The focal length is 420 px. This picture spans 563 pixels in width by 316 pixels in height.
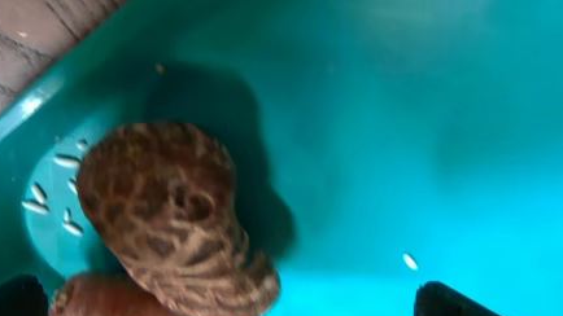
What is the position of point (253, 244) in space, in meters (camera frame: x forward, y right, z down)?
(0.133, -0.009, 0.027)

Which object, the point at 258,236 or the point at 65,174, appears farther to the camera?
the point at 258,236

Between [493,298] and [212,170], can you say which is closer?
[212,170]

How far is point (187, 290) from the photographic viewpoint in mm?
105

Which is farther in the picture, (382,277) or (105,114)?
(382,277)

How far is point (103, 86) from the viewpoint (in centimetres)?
9.5

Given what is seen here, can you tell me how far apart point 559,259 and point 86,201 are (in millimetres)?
153

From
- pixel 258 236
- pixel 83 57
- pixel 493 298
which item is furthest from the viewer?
pixel 493 298

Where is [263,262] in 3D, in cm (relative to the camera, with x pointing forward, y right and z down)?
(11.5, -0.5, 2.8)

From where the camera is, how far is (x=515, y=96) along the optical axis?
11.8 cm

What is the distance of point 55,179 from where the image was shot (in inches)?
4.36

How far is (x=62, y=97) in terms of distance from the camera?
8.7 centimetres

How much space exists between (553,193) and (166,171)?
118mm

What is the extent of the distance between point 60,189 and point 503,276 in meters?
0.148

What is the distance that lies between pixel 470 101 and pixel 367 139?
28 millimetres

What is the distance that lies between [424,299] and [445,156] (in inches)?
1.77

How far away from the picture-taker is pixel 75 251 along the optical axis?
0.124 metres

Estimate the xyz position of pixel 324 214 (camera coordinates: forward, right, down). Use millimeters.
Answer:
(131, 13, 17)

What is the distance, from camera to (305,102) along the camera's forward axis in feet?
0.363

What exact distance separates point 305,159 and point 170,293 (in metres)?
0.051

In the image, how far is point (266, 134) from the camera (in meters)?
0.114

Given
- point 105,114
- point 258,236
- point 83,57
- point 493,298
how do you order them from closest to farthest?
point 83,57 < point 105,114 < point 258,236 < point 493,298

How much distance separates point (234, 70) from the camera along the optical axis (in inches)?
4.08
